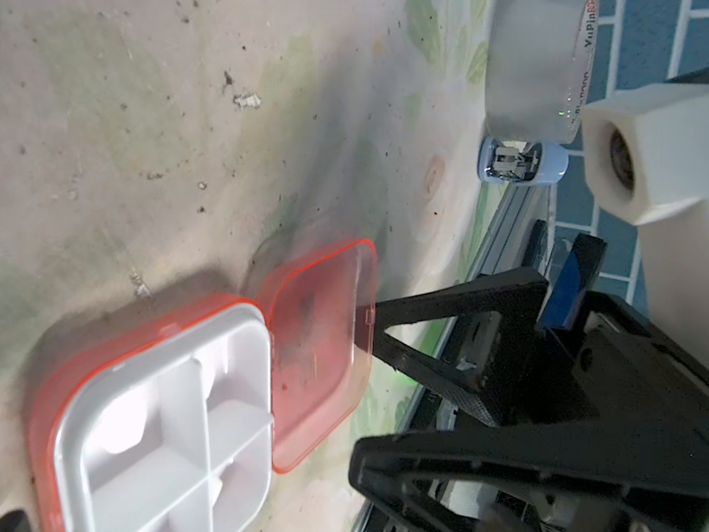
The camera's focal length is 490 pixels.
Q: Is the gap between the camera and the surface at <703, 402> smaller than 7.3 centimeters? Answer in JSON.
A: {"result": false}
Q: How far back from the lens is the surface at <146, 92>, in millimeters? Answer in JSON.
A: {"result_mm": 100}
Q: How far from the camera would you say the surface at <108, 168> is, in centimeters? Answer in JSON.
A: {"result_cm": 9.5}
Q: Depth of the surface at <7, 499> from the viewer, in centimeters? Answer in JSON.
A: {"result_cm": 8.9}
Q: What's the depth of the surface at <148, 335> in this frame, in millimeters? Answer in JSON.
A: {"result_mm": 111}
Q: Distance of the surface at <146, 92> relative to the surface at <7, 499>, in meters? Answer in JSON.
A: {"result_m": 0.085}
